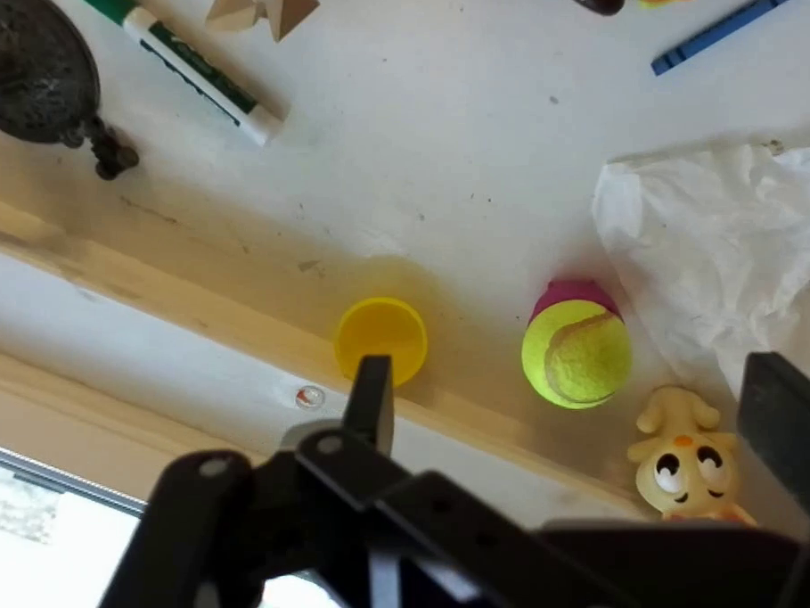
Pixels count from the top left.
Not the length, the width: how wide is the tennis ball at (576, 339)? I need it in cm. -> About 6.0 cm.
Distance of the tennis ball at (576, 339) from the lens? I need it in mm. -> About 355 mm.
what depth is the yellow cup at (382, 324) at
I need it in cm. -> About 42.8 cm.
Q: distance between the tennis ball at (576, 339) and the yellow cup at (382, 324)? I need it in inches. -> About 5.3 in.
